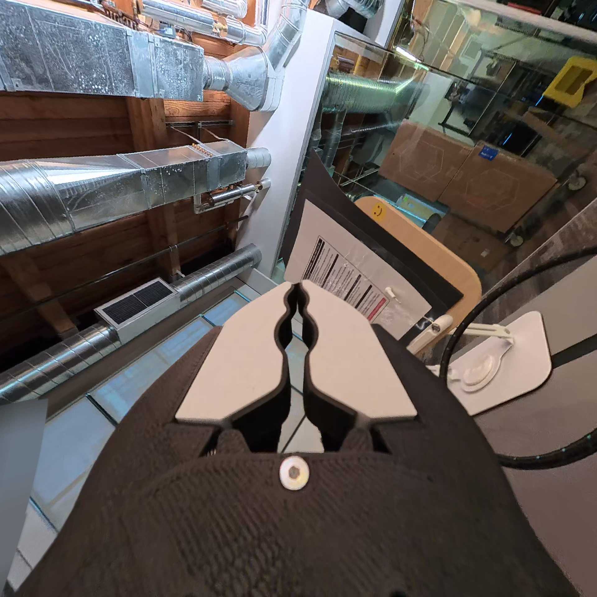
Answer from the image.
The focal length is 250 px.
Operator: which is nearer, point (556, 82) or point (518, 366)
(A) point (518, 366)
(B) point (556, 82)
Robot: A
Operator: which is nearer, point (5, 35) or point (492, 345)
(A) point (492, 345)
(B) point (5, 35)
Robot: A
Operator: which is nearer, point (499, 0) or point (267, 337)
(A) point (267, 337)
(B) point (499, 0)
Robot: A
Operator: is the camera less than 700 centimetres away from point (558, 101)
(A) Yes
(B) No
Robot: A
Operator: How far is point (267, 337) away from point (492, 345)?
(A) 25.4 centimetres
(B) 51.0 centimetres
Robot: B
